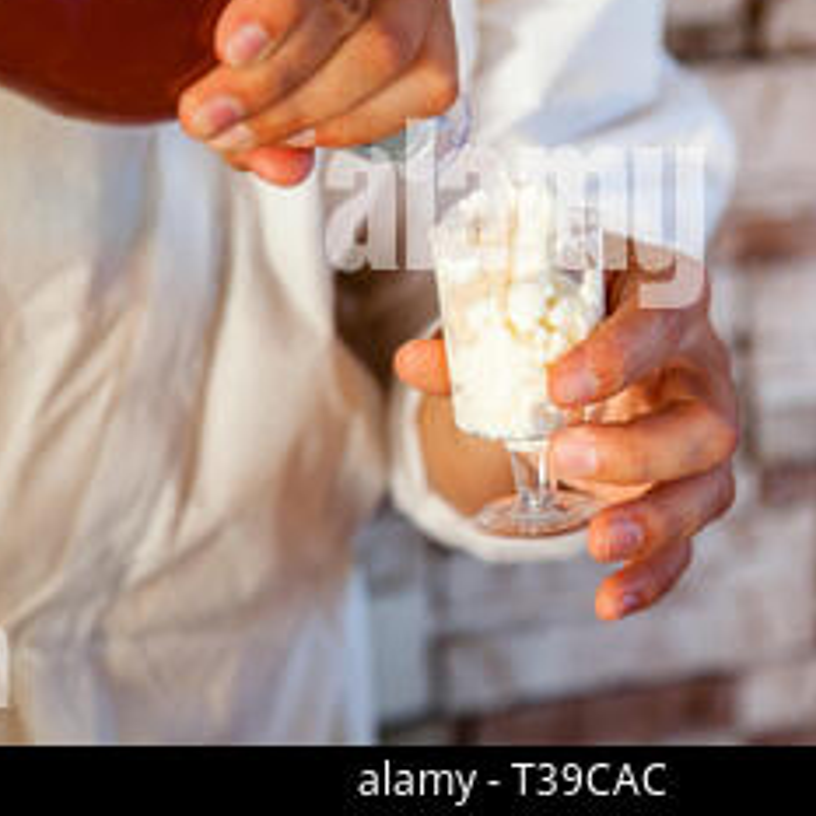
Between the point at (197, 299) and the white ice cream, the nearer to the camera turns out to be the white ice cream.
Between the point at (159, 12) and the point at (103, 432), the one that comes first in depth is the point at (159, 12).
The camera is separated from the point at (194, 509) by 27.1 inches.
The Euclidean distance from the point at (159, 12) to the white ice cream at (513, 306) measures 4.6 inches.
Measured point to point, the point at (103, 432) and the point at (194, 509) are 1.8 inches apart.
